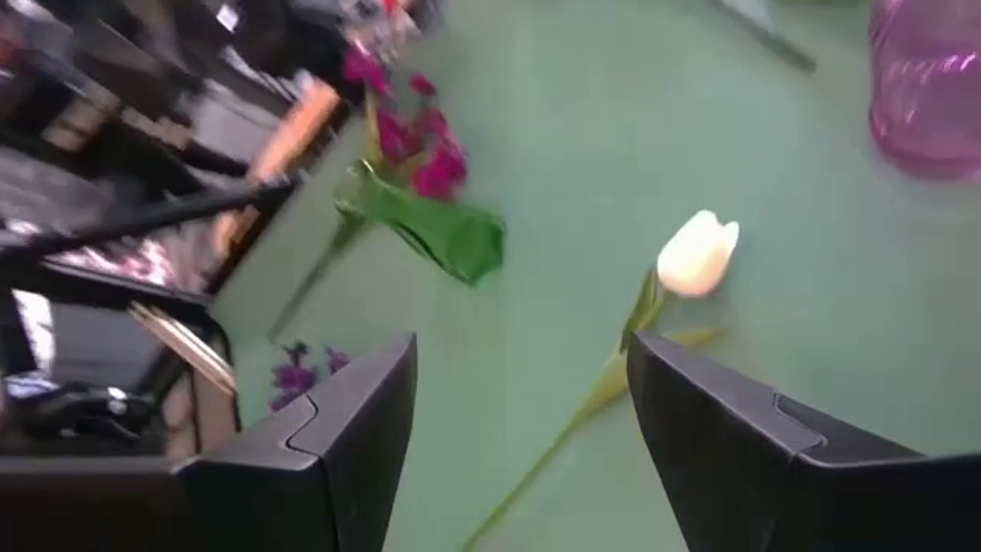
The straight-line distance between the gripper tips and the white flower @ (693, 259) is 7.4 inches.
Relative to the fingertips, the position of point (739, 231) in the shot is higher.
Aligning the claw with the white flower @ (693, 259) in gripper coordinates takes 3.9 inches right and 1.3 inches down.
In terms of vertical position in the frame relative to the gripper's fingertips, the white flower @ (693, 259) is further up.
